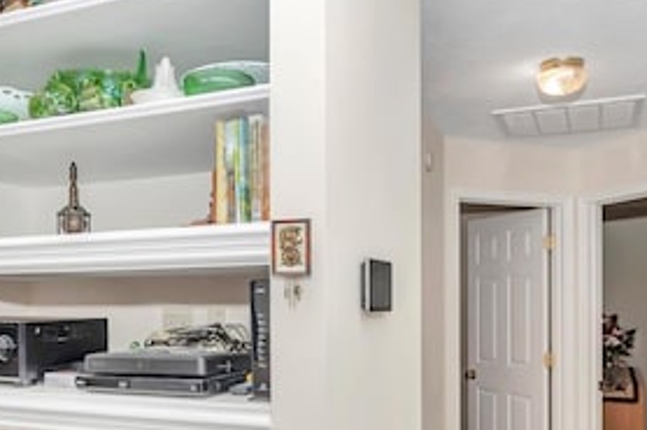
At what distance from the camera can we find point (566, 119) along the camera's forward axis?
3363 millimetres

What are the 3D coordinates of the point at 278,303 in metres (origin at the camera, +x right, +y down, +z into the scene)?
(-0.10, 0.19, 1.40)

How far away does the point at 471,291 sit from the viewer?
459 cm

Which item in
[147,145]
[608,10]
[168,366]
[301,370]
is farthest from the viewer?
[608,10]

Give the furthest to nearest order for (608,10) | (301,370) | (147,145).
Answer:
(608,10), (147,145), (301,370)

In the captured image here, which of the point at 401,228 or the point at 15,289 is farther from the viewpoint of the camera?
the point at 15,289

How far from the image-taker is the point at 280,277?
1.40 meters

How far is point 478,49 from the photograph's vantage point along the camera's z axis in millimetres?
2586

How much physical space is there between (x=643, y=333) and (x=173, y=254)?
571 cm

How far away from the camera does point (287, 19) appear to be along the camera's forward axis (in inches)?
57.2

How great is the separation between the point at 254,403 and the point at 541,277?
9.57 feet

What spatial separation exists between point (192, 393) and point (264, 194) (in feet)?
1.68

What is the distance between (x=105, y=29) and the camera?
1872 mm

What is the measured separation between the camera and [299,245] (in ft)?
4.46

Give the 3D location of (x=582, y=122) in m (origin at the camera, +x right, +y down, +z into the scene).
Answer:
(1.28, -0.44, 3.40)

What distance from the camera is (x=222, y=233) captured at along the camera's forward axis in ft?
4.96

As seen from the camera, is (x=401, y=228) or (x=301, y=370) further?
(x=401, y=228)

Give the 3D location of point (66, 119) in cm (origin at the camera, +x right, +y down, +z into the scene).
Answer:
(-66, -23, 175)

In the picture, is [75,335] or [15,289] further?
[15,289]

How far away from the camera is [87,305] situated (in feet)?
7.37

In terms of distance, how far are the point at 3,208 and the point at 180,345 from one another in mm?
901

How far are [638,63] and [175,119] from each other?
1.91 metres

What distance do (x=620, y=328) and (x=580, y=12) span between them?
4.54m
